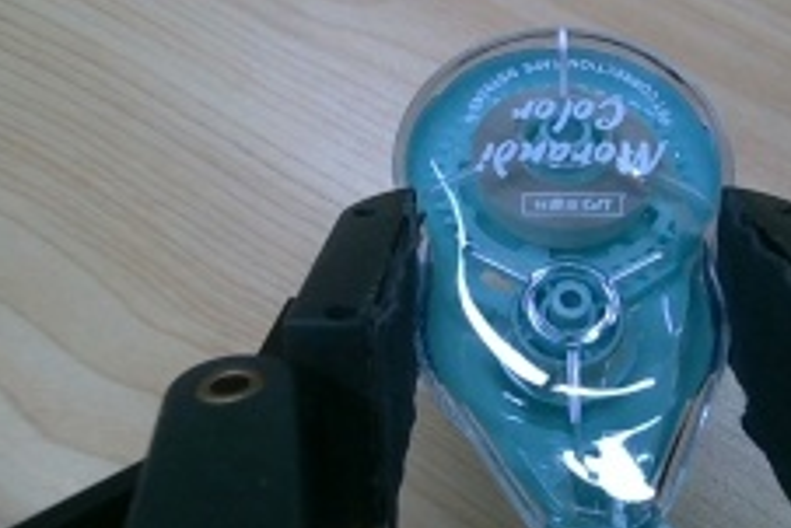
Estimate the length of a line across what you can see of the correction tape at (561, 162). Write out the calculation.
Real span ≈ 3.5 cm
Edge pixels: (429, 314), (719, 324)
Span in pixels = √((719 - 429)² + (324 - 314)²) = 290 px
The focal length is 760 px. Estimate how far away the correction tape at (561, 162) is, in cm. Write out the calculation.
Distance from the camera = focal length × real span / span in pixels = 760 × 3.5 / 290 = 9.2 cm
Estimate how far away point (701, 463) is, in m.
0.145
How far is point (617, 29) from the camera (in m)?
0.200
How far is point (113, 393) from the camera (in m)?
0.153
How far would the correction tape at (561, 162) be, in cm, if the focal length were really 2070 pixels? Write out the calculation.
Distance from the camera = focal length × real span / span in pixels = 2070 × 3.5 / 290 = 25.0 cm
